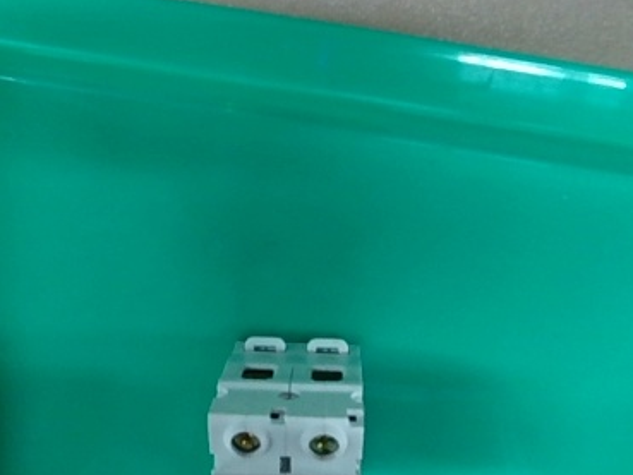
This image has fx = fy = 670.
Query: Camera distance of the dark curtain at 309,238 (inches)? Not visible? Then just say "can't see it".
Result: can't see it
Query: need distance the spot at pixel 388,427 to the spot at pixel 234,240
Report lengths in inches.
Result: 2.8
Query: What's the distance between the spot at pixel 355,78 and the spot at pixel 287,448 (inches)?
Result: 3.2
